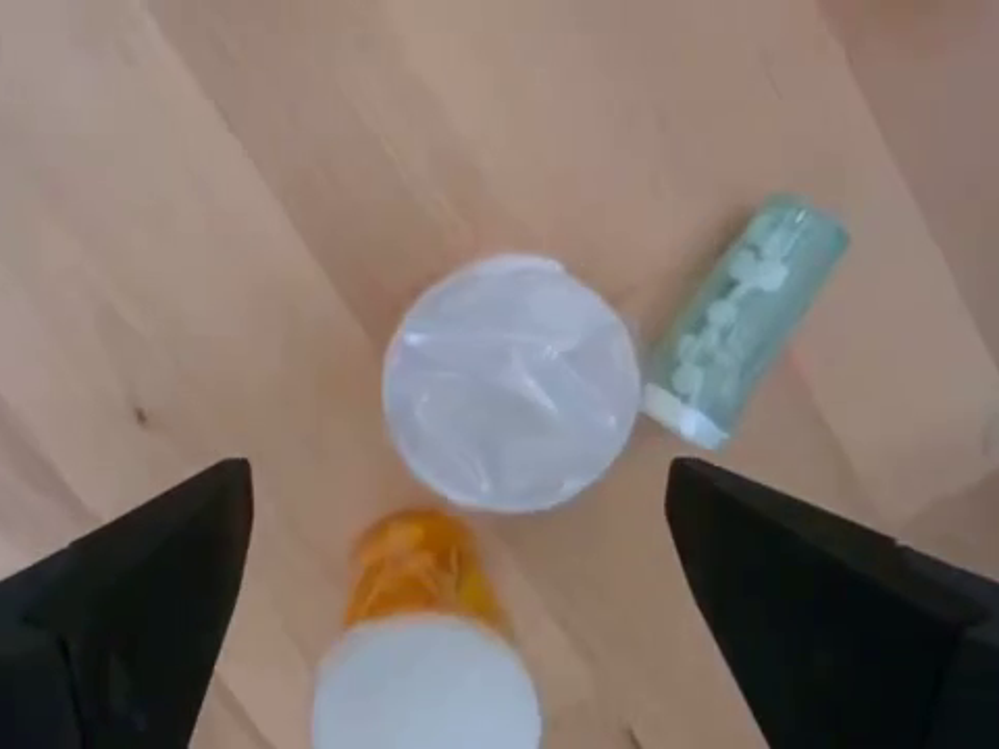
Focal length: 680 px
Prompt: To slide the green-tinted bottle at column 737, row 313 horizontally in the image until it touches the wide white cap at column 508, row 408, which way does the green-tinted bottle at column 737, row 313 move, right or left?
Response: Left.

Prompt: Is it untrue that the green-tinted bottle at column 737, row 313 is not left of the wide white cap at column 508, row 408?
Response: No.

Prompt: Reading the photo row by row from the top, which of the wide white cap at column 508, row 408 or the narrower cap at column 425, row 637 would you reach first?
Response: The wide white cap.

